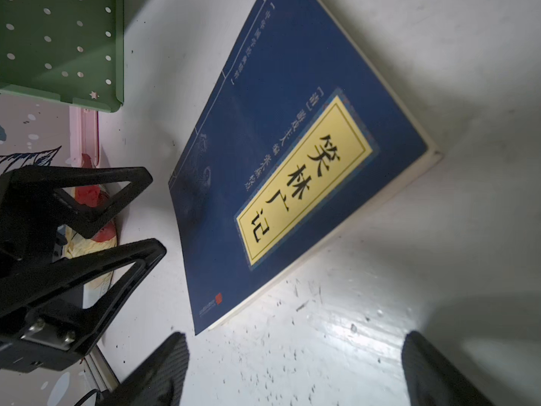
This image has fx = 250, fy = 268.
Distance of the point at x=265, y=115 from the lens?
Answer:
It's roughly 5.6in from the lens.
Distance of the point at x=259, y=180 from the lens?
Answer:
It's roughly 5.7in from the lens.
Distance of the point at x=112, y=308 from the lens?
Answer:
It's roughly 6.8in from the lens.
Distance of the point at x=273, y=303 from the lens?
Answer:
It's roughly 6.2in from the lens.
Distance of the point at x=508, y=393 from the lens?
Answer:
It's roughly 3.0in from the lens.
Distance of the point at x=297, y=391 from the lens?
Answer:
It's roughly 5.7in from the lens.
